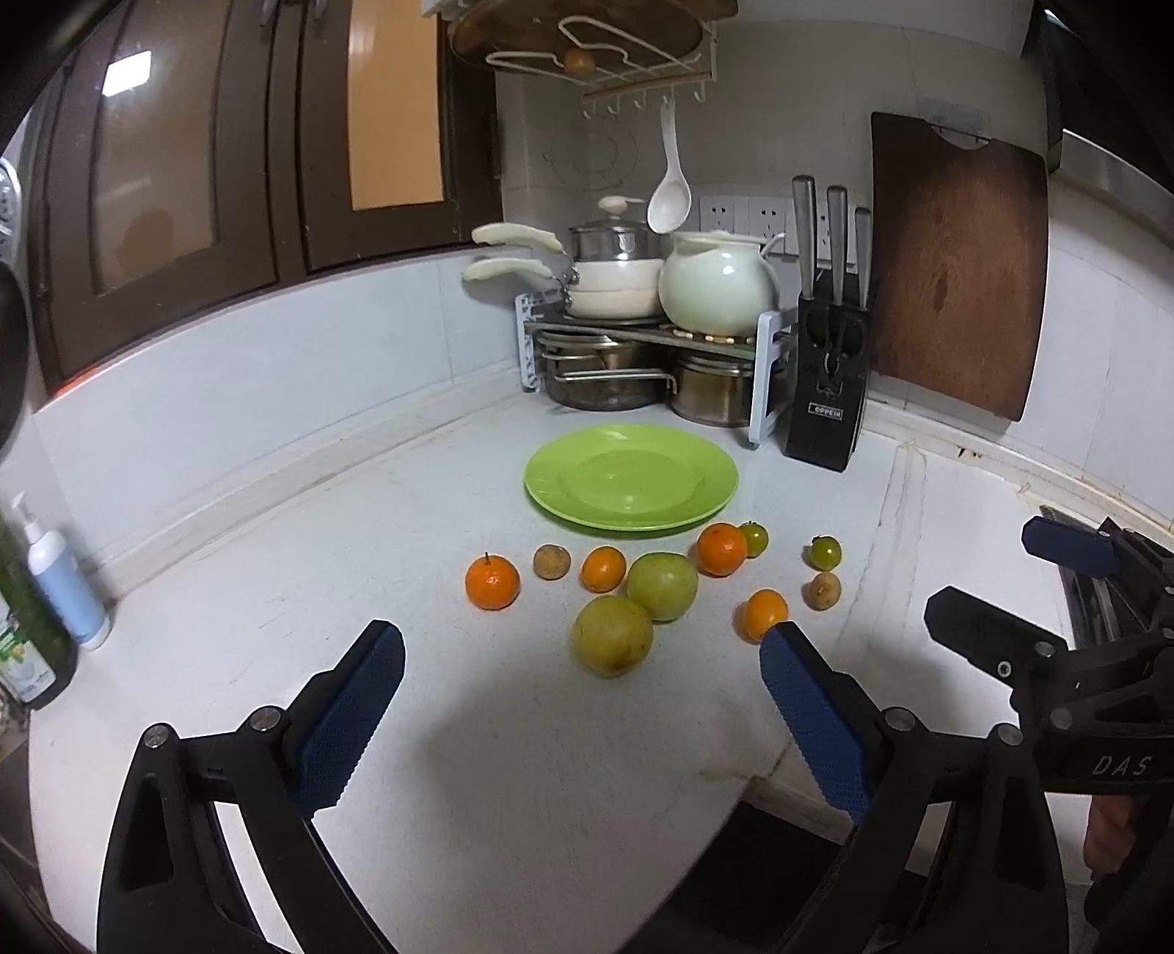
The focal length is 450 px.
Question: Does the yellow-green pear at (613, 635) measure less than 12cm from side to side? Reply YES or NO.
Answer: YES

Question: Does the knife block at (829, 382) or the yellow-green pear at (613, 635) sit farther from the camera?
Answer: the knife block

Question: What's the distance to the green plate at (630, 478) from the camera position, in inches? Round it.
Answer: 19in

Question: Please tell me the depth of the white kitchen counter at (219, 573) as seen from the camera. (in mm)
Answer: 359mm

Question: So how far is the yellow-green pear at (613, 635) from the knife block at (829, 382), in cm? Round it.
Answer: 39cm

